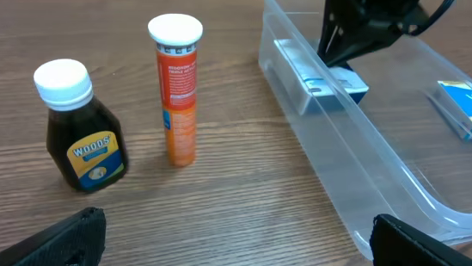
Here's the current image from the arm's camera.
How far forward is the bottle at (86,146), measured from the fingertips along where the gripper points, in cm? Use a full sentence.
Moving straight along its axis, the tool tip reaches the level of the bottle at (86,146) after 10.1 cm.
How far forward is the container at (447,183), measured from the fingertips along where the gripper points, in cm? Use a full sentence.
Moving straight along its axis, the tool tip reaches the level of the container at (447,183) after 15.8 cm.
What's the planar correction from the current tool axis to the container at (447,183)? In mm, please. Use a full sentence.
Aligning the claw with the container at (447,183) in gripper coordinates takes 215 mm to the right and 105 mm down.
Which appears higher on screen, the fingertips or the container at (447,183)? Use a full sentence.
In the picture, the container at (447,183) appears higher than the fingertips.
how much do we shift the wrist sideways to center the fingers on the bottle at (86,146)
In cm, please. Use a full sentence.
To line the gripper up with the bottle at (86,146), it needs to move 10.8 cm to the left.
